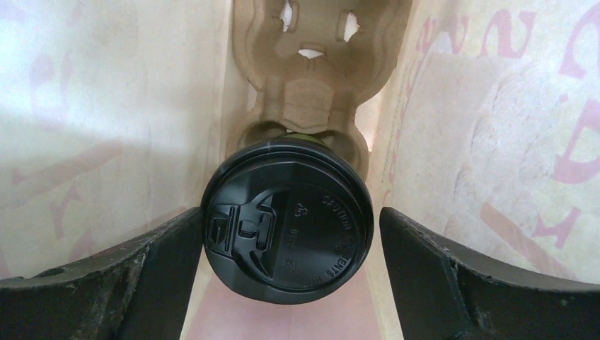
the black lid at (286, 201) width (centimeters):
7
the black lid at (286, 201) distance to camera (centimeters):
13
